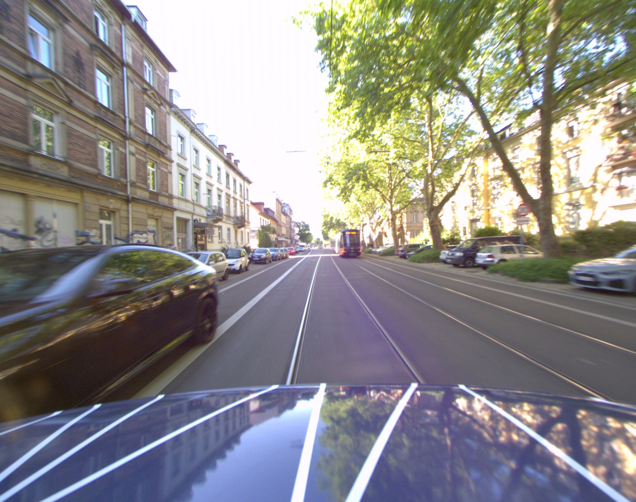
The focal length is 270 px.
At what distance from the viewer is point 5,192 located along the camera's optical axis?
9.91 metres

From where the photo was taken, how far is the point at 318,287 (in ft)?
35.8

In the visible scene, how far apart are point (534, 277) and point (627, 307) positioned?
3417 millimetres

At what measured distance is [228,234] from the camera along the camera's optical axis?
110 ft

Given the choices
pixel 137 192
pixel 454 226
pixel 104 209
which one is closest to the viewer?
pixel 104 209

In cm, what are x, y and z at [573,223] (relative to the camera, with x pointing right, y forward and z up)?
(2148, 2210, 234)

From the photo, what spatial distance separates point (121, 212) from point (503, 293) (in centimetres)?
1882

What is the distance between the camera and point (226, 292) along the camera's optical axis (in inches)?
427

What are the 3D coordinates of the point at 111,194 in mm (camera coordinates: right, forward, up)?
(-10781, 14379, 2954)

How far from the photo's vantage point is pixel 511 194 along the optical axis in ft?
94.6

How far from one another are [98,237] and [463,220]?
4083 centimetres

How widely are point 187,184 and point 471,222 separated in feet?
111

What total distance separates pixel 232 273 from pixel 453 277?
42.4 feet

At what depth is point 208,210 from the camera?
1080 inches

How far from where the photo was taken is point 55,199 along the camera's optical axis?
463 inches

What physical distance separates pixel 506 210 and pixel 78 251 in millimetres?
36631

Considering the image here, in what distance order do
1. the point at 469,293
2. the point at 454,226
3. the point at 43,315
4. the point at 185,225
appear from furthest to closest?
the point at 454,226 → the point at 185,225 → the point at 469,293 → the point at 43,315

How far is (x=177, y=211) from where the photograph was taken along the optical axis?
21244 mm

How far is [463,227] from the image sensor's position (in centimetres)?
3877

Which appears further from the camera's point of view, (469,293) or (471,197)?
(471,197)

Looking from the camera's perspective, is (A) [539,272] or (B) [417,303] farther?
(A) [539,272]

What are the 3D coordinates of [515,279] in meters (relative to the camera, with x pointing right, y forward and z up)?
(8.58, 11.51, -1.22)

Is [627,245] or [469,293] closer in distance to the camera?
[469,293]
